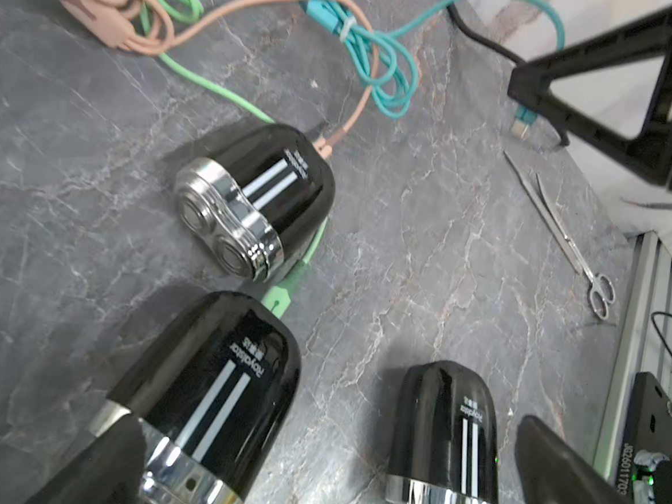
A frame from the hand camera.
Looking at the image, how far left or right of the fingertips is the black electric shaver at (209, 385)?

Compared with the fingertips, the black electric shaver at (209, 385) sits off to the side by 1.6 in left.

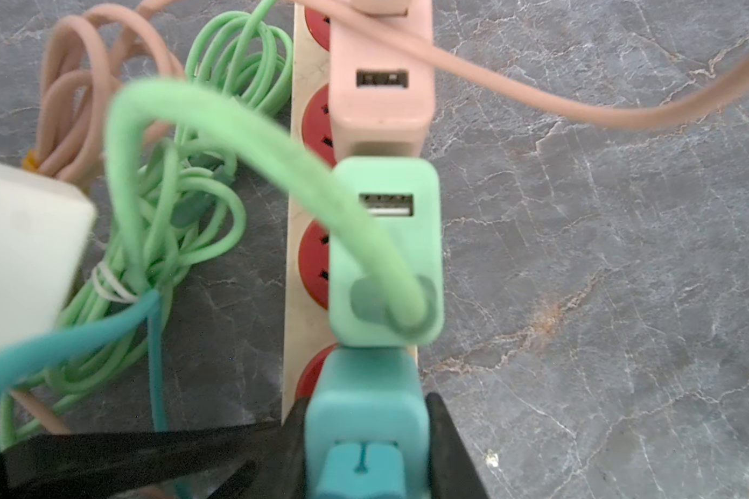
Looking at the image, how far left or right of the fingertips is the green charger at (395, 185)?

Compared with the fingertips, the green charger at (395, 185) sits off to the side by 0.3 in right.

